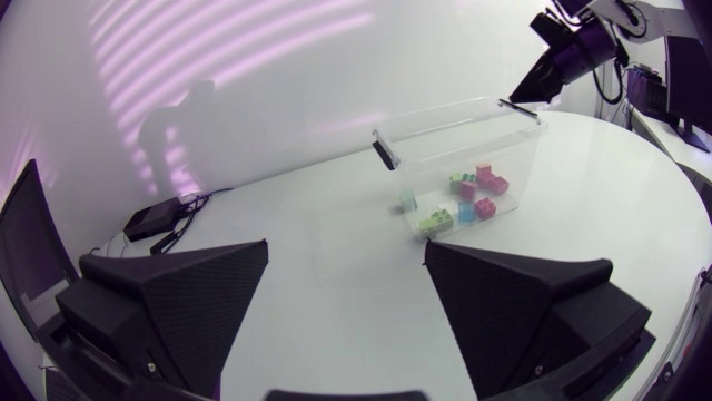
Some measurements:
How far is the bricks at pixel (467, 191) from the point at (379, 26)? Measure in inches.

About 21 inches

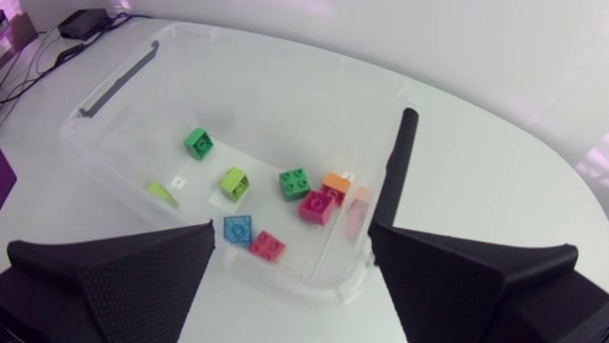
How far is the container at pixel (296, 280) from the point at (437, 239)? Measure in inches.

About 3 inches

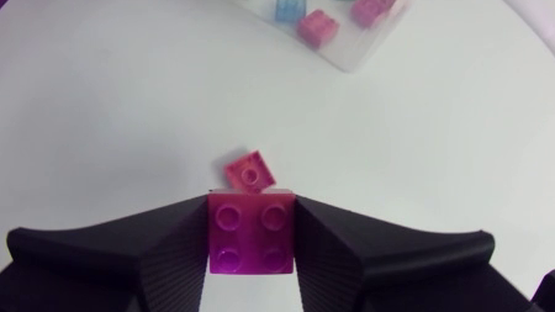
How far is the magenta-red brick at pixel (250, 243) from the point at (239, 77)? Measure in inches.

About 8 inches

